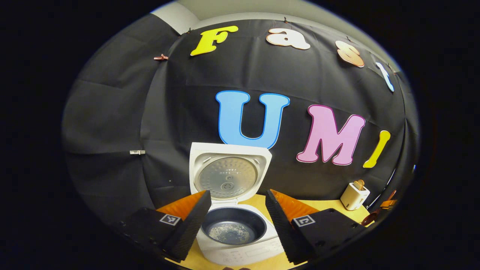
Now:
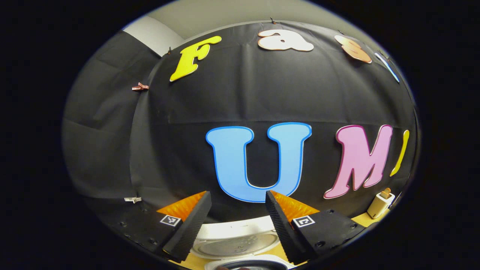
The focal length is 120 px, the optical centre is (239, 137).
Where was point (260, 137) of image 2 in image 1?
[253, 100]
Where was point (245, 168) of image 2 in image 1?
[240, 121]
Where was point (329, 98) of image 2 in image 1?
[308, 83]
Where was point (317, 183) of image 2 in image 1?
[291, 144]
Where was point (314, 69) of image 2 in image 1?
[303, 62]
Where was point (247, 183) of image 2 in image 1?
[240, 132]
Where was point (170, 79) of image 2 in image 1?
[191, 54]
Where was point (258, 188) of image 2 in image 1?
[247, 137]
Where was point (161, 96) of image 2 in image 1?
[181, 65]
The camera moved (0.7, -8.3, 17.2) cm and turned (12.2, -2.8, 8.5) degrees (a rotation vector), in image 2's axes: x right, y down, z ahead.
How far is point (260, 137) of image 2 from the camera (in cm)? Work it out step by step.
Match in image 1: (253, 100)
Lens distortion: too large to triangulate
Depth: about 35.9 cm
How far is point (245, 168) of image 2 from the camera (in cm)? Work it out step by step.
Match in image 1: (240, 121)
Lens distortion: too large to triangulate
Depth: about 37.8 cm
